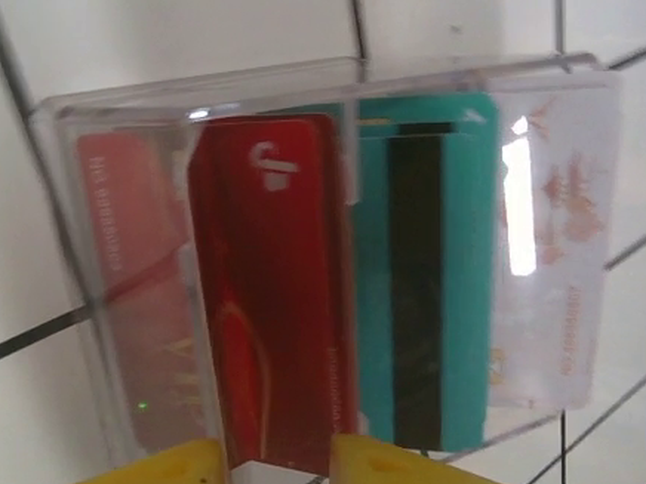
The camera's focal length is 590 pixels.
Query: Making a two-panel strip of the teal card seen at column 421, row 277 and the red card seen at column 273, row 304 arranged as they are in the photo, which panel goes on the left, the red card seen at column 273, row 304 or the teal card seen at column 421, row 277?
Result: the red card
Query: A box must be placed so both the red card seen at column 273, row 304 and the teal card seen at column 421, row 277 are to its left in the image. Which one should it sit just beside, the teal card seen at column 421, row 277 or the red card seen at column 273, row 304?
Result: the teal card
